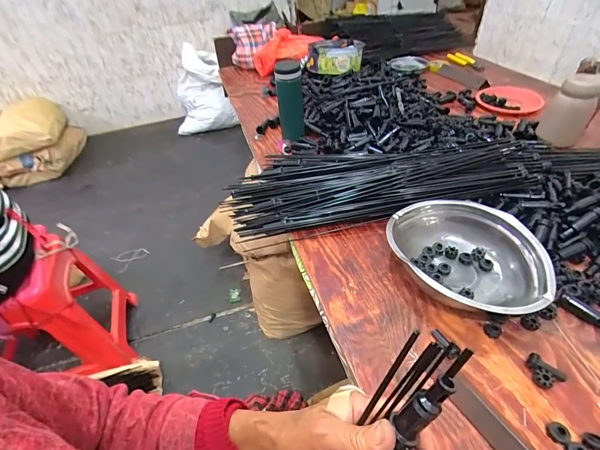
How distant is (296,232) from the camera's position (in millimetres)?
592

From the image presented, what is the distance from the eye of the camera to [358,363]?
409mm

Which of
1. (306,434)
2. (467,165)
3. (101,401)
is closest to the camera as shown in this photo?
(306,434)

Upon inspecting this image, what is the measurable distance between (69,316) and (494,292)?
3.656ft

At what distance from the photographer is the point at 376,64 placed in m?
1.230

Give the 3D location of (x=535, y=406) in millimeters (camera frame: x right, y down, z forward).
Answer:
(263, 203, 359)

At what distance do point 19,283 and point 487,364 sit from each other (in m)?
1.126

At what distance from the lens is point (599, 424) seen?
34.3cm

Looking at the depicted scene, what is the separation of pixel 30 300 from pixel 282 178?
82.1 centimetres

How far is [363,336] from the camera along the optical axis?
0.433m

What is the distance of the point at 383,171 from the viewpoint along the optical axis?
600mm

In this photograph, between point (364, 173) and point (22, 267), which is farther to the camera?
point (22, 267)

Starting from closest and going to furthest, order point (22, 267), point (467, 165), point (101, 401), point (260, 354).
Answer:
point (101, 401), point (467, 165), point (22, 267), point (260, 354)

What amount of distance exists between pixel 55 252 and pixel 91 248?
1013 mm

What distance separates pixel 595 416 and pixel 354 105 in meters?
0.770

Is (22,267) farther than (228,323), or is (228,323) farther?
(228,323)

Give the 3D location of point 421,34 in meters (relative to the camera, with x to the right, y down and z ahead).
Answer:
(0.550, -0.865, 1.445)

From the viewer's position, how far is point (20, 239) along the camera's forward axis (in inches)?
34.84

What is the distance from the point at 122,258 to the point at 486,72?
1856 mm

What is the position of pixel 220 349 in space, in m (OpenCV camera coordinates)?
(-0.319, 0.496, 1.260)

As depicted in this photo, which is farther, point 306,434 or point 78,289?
point 78,289

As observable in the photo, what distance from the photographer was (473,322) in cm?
43.6

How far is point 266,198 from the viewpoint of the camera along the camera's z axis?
621mm
